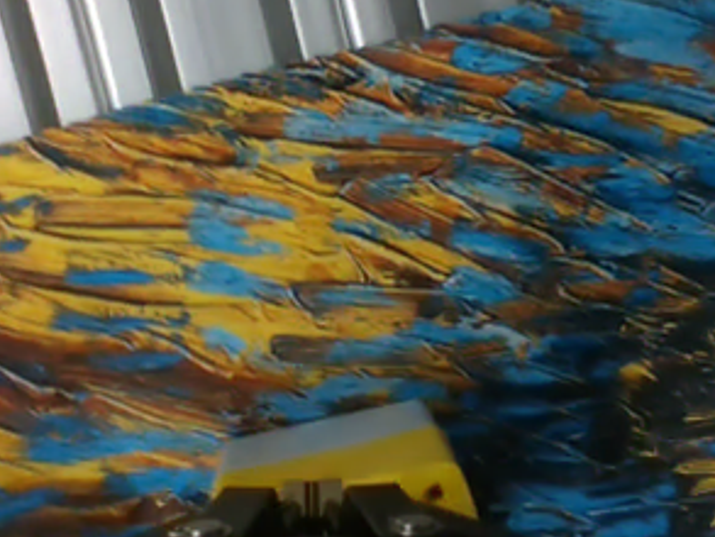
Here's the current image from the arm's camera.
Report the depth value at pixel (367, 406). In centimetres, please. Answer in JSON. Answer: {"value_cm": 36.1}
Need depth of pixel (337, 211) from the camera. In centimetres, please. Answer in JSON. Answer: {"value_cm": 35.1}
Depth estimate for pixel (406, 211), please. In centimetres, please. Answer in JSON. Answer: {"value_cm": 35.2}
Give me the depth of pixel (633, 523). In centimetres, please. Answer in JSON. Answer: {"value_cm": 37.0}
From the camera, how far is pixel (40, 179)? In centimetres, please. Answer in JSON. Answer: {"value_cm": 34.3}
What distance is pixel (301, 98) from the camera at? In centimetres, please. Answer in JSON. Answer: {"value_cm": 34.6}
I want to know how far pixel (211, 406) is from pixel (406, 211). In centimetres, please. Answer in JSON. Answer: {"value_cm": 8.8}
